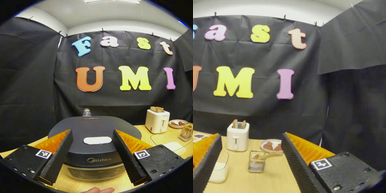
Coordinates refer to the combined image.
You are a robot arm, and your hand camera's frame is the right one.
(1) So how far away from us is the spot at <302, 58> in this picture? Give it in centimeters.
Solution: roughly 111.9 centimeters
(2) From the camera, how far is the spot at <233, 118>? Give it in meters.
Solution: roughly 0.909 meters
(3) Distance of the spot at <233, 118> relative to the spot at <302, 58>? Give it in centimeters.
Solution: roughly 91.3 centimeters
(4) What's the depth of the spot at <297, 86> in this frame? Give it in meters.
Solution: roughly 1.118 meters
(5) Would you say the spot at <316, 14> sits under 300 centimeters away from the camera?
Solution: yes
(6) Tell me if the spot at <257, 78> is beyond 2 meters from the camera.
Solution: no
